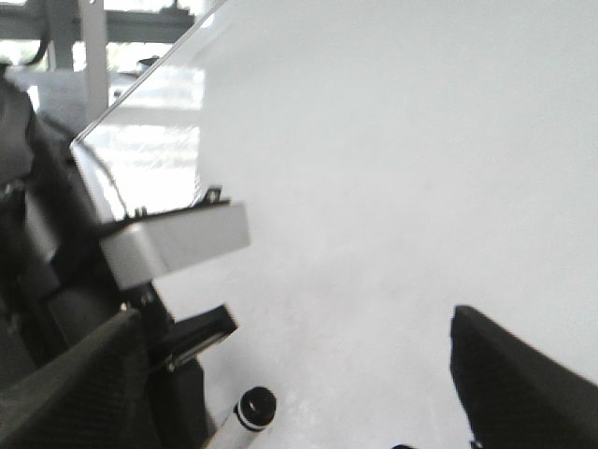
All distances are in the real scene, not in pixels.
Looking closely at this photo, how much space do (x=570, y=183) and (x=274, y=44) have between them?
468 mm

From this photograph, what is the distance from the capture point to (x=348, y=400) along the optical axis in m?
0.308

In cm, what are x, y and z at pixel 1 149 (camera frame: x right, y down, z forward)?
(-14.7, -3.2, 22.4)

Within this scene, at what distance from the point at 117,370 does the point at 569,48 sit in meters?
0.412

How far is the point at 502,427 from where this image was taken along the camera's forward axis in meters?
0.093

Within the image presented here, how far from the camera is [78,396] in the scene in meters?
0.081

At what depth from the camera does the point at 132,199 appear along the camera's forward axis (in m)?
0.619

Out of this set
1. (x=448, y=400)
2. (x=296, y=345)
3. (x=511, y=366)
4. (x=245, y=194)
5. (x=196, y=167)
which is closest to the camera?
(x=511, y=366)

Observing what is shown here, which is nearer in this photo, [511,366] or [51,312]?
[511,366]

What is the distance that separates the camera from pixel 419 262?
33.7 cm

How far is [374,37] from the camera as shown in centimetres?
53.2

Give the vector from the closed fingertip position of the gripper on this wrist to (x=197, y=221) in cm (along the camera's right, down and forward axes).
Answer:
(-4.6, -2.9, 7.8)

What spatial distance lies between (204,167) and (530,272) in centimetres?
39.6

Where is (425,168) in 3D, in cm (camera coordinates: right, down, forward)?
(10.2, -3.8, 38.2)

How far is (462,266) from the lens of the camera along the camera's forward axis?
1.044ft

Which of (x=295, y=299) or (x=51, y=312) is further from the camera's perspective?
(x=295, y=299)

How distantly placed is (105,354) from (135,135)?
2.280 ft

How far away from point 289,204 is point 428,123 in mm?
149

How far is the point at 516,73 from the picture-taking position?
1.271 ft

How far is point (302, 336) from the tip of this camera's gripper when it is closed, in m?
0.244

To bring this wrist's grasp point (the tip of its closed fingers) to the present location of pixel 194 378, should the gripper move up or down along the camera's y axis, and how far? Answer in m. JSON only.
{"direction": "down", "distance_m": 0.052}

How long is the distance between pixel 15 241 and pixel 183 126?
0.477 meters

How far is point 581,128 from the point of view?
327 mm

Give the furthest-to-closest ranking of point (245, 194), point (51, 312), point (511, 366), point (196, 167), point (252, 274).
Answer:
point (196, 167) → point (245, 194) → point (252, 274) → point (51, 312) → point (511, 366)

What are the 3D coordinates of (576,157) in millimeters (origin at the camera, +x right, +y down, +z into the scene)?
(189, -39, 318)

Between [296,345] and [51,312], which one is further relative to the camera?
[296,345]

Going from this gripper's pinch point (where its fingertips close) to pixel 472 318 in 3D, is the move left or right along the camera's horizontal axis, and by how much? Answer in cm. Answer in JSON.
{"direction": "right", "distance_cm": 3.8}
